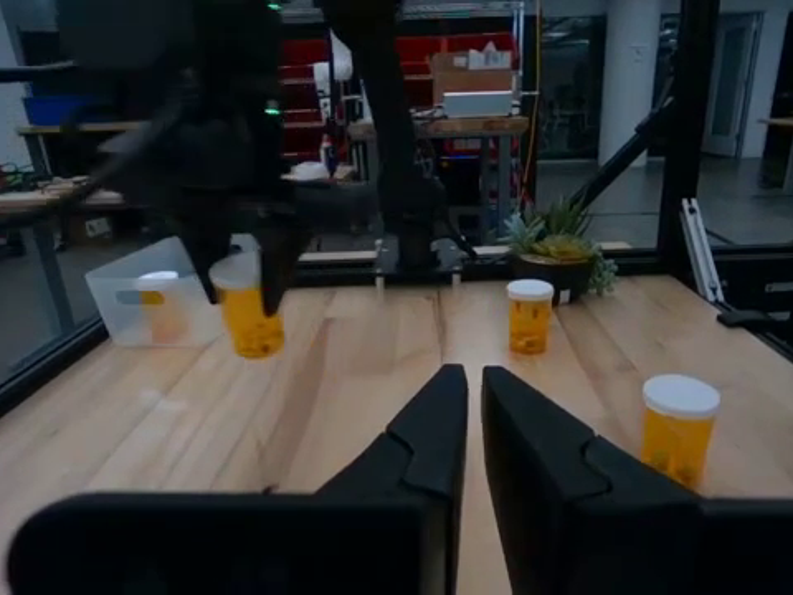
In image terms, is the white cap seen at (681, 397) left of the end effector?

No

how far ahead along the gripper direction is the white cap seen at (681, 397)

About 20.0cm.

